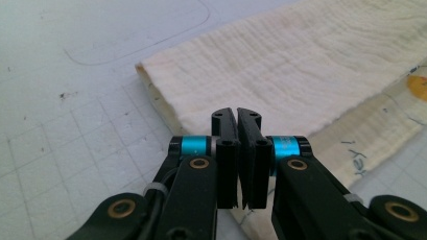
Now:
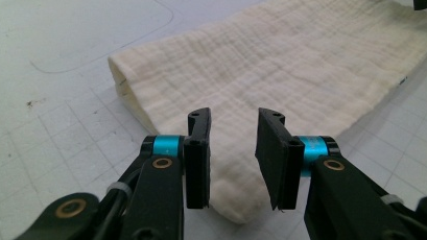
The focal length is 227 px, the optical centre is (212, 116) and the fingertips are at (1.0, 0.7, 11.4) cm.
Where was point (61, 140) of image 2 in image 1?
[91, 139]
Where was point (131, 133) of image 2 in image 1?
[160, 140]
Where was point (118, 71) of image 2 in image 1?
[146, 76]
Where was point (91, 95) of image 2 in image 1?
[122, 94]
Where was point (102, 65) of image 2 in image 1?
[135, 61]
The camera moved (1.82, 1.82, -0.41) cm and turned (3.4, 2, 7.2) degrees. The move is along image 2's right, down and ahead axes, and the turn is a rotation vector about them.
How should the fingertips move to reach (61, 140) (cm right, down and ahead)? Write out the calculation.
Same point in image 1: (91, 139)
Lens distortion: small
Without the rotation = (91, 139) rotated by (-3.4, -2, -7.2) degrees = (84, 169)
Disparity in y = 169 - 140 = 29 px
Pixels from centre = 169 - 116 = 53 px
Depth = (focal length * move down - pixels from centre * move ahead) / disparity = (227 * 1.82 - 53 * (-0.41)) / 29 = (413.14 - (-21.73)) / 29 = 434.87 / 29 = 15.0 cm
Right of the camera = (x - centre x) * depth / focal length = (61 - 212) * 15.0 / 227 = -10.0 cm
Down from the camera = (y - centre y) * depth / focal length = (140 - 116) * 15.0 / 227 = 1.6 cm
From the fingertips = (right, down, depth) - fingertips = (-10.0, 1.6, 15.0) - (1.0, 0.7, 11.4) = (-11.0, 0.9, 3.6) cm
Between the fingers? no
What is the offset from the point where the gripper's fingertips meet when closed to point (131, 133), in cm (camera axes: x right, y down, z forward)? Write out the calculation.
Same point in image 1: (160, 140)
Lens distortion: small
Without the rotation = (160, 140) rotated by (-3.4, -2, -7.2) degrees = (155, 161)
Disparity in y = 161 - 133 = 28 px
Pixels from centre = 161 - 116 = 45 px
Depth = (focal length * move down - pixels from centre * move ahead) / disparity = (227 * 1.82 - 45 * (-0.41)) / 28 = (413.14 - (-18.45)) / 28 = 431.59 / 28 = 15.4 cm
Right of the camera = (x - centre x) * depth / focal length = (131 - 212) * 15.4 / 227 = -5.5 cm
Down from the camera = (y - centre y) * depth / focal length = (133 - 116) * 15.4 / 227 = 1.2 cm
From the fingertips = (right, down, depth) - fingertips = (-5.5, 1.2, 15.4) - (1.0, 0.7, 11.4) = (-6.5, 0.5, 4.0) cm
Between the fingers? no
